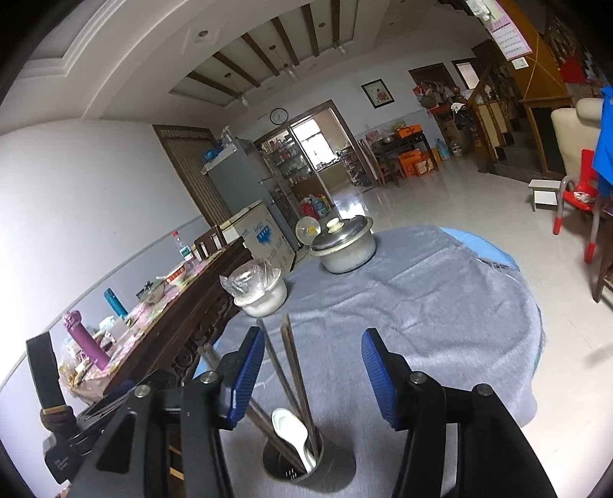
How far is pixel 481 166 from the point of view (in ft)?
7.800

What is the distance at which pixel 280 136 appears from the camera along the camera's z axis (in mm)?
4328

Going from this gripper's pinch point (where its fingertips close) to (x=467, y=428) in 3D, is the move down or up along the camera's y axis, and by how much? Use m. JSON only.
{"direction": "down", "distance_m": 0.019}

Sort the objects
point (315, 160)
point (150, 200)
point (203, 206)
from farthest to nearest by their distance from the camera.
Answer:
point (315, 160) → point (203, 206) → point (150, 200)

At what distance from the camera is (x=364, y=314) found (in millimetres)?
496

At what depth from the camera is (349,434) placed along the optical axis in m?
0.274

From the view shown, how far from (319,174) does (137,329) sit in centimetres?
490.1

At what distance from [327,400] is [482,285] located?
1.154ft

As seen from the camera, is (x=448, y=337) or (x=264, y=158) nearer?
(x=448, y=337)

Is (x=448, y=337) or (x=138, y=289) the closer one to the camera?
(x=448, y=337)

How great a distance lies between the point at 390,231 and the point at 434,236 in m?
0.199

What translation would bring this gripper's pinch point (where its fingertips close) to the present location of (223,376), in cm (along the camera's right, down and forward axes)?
(-3.5, 0.5, -4.8)

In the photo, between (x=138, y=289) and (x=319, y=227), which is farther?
(x=319, y=227)

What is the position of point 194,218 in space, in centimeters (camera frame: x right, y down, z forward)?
(-134.0, -59.9, 244.4)

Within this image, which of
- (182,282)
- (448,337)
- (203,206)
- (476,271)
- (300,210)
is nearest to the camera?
(448,337)

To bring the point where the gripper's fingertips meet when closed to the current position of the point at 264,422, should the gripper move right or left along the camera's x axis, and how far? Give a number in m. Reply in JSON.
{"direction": "left", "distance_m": 0.054}

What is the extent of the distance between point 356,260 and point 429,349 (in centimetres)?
38.3

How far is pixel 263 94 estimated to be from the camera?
138.94 inches

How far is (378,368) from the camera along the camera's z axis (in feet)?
0.295

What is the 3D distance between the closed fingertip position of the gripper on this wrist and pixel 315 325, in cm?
43.6

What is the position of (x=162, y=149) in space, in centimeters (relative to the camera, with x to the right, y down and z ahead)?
(-181.7, -147.2, 218.9)

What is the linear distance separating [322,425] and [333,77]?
17.054ft

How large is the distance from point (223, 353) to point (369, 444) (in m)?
0.530

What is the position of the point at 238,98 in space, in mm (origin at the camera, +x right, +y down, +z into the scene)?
(-1262, -2974, 3146)

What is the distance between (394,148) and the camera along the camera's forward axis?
367.1cm

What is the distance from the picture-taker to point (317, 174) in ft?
15.109

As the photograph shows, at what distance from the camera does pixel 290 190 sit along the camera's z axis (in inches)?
172.34
